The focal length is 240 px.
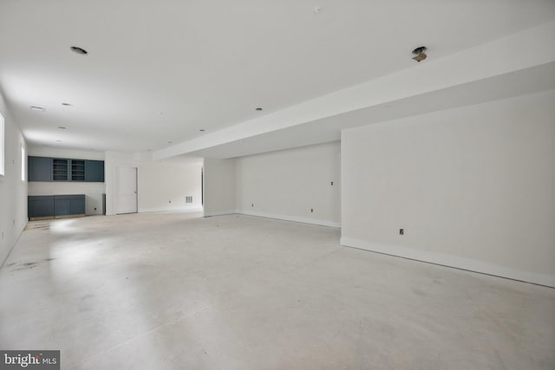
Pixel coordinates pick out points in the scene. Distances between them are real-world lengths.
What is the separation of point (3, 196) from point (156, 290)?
314cm

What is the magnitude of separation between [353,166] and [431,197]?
1.36m

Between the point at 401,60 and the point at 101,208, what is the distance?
11.1 m

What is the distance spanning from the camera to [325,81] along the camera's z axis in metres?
3.20

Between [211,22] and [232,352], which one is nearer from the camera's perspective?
[232,352]

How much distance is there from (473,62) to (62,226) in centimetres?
950

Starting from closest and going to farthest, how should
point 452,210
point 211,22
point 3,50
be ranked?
point 211,22 < point 3,50 < point 452,210

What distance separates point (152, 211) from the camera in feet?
33.0

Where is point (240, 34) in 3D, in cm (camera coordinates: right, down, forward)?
(-34, -140, 218)

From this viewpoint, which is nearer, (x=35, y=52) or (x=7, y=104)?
(x=35, y=52)

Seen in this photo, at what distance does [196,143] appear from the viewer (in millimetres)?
7051

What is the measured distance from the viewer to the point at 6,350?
1645 millimetres

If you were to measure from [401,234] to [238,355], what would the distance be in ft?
10.8

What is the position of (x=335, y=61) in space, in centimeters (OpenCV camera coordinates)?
(65, -140, 265)

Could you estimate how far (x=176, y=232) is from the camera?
18.9ft

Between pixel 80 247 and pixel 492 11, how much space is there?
6.54 metres

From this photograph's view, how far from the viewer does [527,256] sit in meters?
2.88

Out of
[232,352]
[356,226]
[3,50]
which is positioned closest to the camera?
[232,352]

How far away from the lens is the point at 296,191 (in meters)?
7.31

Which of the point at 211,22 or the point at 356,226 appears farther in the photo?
the point at 356,226

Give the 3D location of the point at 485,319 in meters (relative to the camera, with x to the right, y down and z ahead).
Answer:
(1.82, 1.18, 2.07)

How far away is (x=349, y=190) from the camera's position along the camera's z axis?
4508mm

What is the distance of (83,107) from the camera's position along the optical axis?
4203 mm
